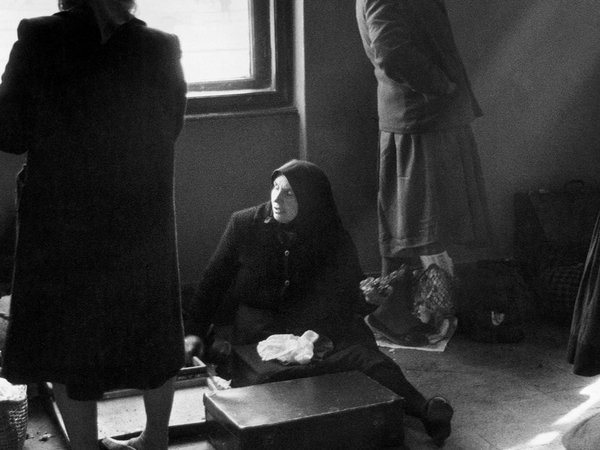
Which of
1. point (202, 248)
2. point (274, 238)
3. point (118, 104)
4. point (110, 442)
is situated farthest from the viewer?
point (202, 248)

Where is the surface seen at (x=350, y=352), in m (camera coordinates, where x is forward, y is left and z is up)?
(4.66, -0.22, -0.54)

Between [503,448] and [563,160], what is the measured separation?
2837mm

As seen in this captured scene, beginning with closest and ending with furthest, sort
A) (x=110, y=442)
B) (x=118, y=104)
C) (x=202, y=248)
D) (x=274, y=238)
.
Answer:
(x=118, y=104) < (x=110, y=442) < (x=274, y=238) < (x=202, y=248)

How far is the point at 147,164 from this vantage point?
138 inches

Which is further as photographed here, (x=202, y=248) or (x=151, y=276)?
(x=202, y=248)

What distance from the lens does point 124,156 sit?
346 centimetres

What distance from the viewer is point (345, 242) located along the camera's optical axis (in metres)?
4.97

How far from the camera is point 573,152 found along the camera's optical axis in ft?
21.7

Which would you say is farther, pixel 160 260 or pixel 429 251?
pixel 429 251

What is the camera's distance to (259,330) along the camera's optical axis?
195 inches

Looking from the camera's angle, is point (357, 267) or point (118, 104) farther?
point (357, 267)

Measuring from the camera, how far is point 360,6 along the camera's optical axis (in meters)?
5.64

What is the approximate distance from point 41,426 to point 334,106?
96.1 inches

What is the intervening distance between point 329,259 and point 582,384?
1.27 metres

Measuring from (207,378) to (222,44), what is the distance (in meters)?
1.97

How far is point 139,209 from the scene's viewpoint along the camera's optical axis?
3.52m

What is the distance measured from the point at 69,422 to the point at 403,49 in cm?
270

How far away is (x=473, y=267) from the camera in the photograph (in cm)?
594

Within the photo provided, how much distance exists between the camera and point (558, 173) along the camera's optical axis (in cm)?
660

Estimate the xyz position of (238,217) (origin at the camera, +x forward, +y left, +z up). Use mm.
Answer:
(5059, 282, 33)

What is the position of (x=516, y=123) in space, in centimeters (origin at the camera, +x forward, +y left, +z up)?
(644, -127, 59)

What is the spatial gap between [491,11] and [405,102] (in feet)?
3.46
